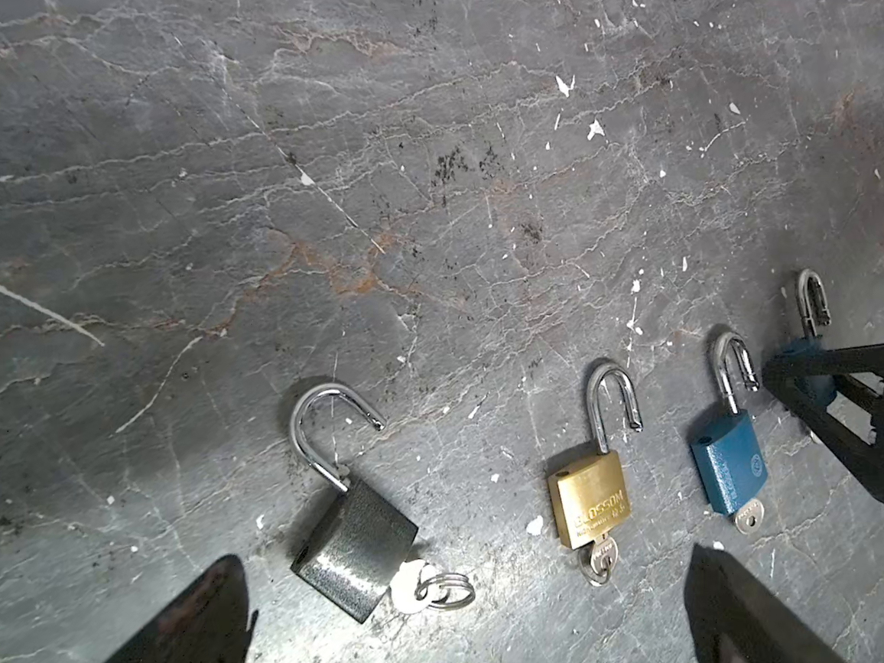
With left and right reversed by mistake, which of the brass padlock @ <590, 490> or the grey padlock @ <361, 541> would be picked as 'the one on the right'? the grey padlock
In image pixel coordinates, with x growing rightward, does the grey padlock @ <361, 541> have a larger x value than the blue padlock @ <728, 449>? no
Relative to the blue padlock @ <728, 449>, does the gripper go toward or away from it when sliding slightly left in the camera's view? away from
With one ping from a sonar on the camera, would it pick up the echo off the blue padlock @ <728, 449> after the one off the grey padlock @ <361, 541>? yes
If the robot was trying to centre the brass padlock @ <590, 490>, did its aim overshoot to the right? no
